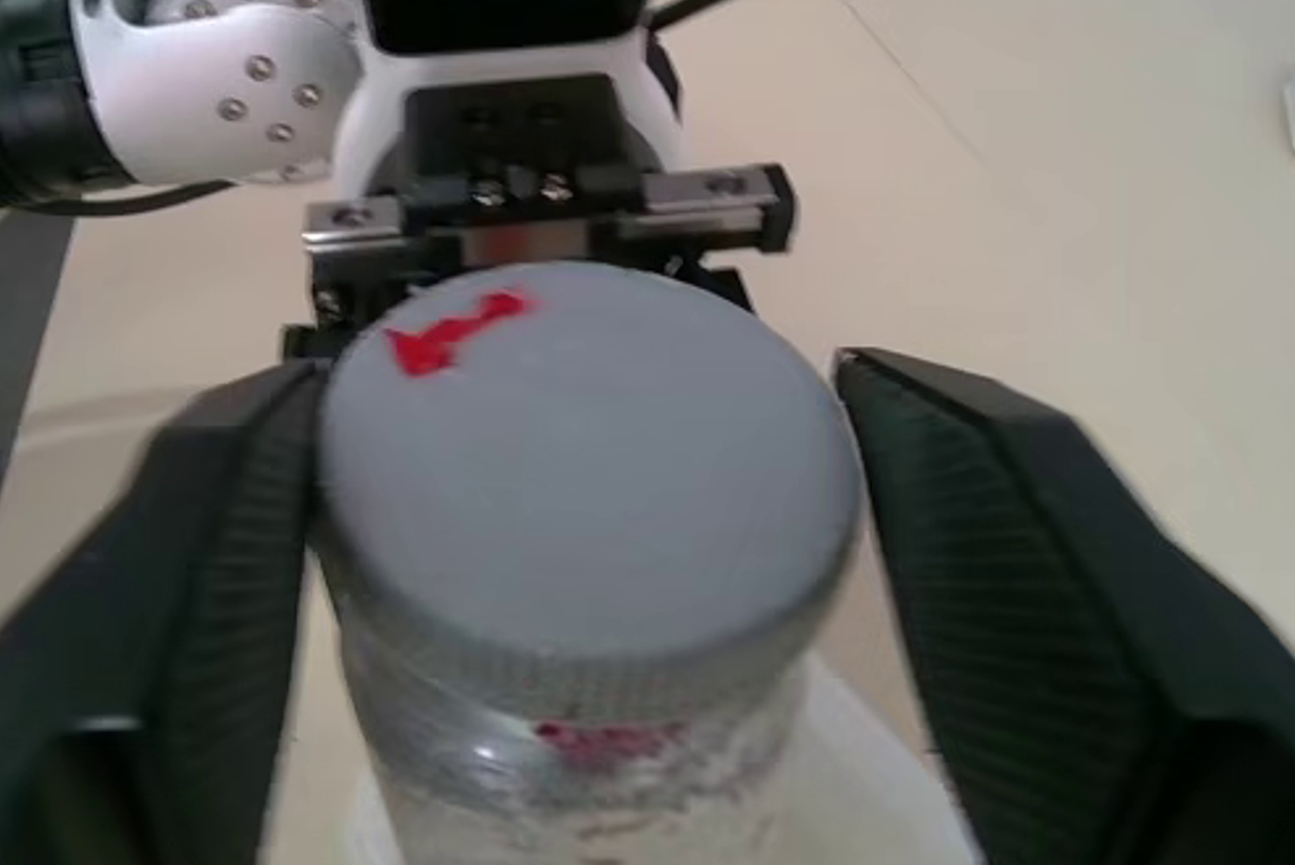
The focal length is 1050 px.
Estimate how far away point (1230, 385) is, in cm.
37.7
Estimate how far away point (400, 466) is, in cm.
9.2
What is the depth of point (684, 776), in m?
0.089
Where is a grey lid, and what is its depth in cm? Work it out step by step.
Location: (594, 495)
Opposite edges: (327, 494), (860, 494)
Apparent size = 860 - 327 = 533 px
Real size ≈ 4.6 cm
Depth = focal length × real size / apparent size = 1050 × 4.6 / 533 = 9.1 cm
